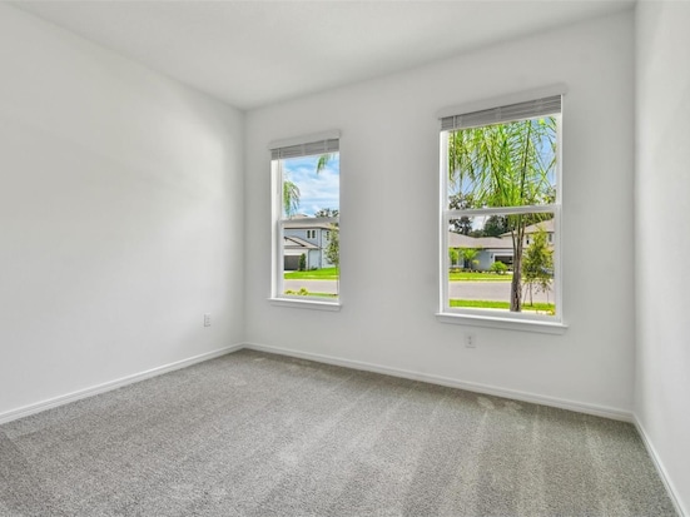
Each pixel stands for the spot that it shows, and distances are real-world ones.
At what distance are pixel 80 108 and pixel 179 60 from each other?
2.79ft

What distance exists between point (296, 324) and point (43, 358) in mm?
2018

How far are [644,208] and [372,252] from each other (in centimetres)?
191

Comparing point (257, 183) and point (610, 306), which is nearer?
point (610, 306)

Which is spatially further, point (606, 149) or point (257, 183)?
point (257, 183)

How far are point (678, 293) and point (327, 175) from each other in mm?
2795

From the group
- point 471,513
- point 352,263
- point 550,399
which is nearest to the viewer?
point 471,513

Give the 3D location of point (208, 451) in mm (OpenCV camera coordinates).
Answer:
(-740, 1044, 2032)

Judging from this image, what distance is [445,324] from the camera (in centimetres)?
305

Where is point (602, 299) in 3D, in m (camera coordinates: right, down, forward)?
(1.69, 0.27, 2.50)

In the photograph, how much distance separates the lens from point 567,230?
2.60m

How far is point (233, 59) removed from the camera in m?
3.05

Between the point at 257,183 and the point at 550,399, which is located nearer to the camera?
the point at 550,399

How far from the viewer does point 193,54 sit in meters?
2.98

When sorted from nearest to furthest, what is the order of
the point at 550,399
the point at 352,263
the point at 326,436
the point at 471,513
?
the point at 471,513
the point at 326,436
the point at 550,399
the point at 352,263

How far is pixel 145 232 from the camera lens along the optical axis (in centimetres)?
319

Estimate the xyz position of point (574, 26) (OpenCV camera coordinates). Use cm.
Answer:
(155, -157, 256)

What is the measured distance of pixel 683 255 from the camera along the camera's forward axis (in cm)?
157

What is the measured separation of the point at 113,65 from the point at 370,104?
6.85 feet

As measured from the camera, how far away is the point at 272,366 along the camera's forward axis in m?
3.52

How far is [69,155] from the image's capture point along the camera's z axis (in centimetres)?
267

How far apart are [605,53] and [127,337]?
4.04m

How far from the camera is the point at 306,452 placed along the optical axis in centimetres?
203
